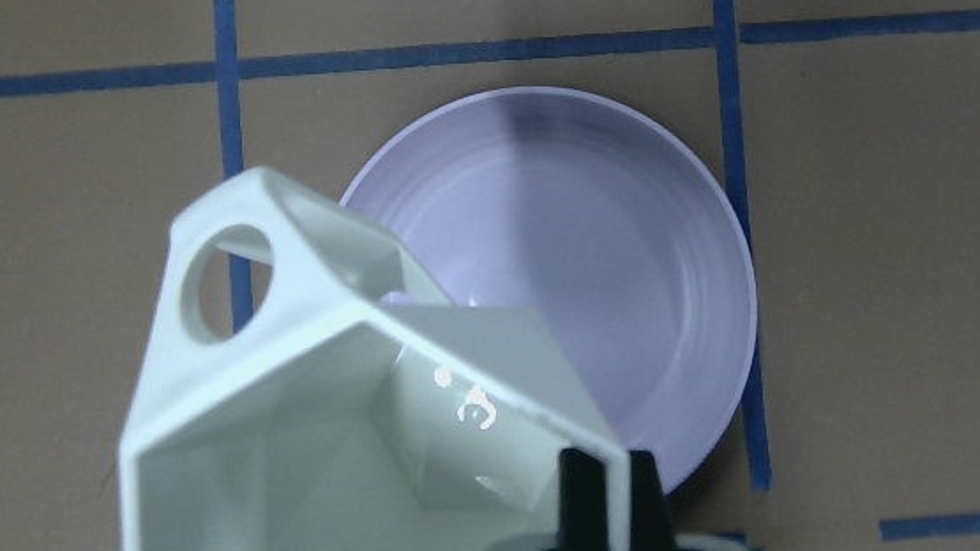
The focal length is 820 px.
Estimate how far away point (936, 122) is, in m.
0.392
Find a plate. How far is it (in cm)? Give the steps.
Pixel: (548, 200)
Endpoints: (440, 109), (743, 376)
Apparent span = sqrt((743 - 440)^2 + (376 - 109)^2) = 404 px
Physical span: about 18.1 cm
Distance = focal length * physical span / apparent span = 820 * 18.1 / 404 = 36.7 cm
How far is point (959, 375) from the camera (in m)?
0.391
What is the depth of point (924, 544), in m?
0.390
